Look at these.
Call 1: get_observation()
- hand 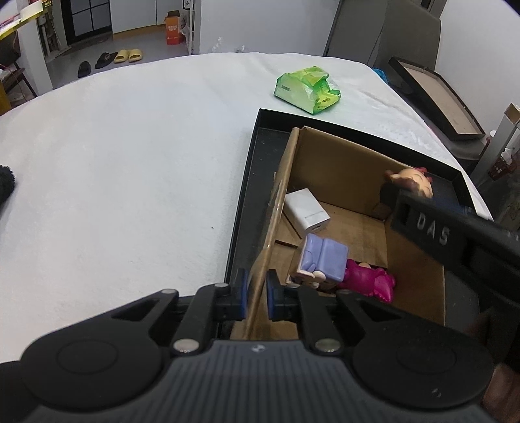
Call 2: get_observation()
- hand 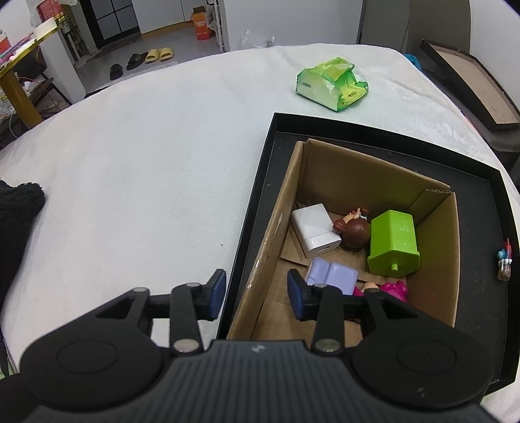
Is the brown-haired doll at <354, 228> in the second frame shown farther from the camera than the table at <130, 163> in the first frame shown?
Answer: no
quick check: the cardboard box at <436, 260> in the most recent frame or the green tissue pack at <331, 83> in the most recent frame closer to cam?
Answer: the cardboard box
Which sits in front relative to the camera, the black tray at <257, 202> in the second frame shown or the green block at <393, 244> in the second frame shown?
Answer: the green block
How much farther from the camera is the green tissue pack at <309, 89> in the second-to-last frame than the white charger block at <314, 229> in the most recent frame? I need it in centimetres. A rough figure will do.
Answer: 16 centimetres
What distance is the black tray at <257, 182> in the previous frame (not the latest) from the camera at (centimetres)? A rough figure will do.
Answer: 30 centimetres
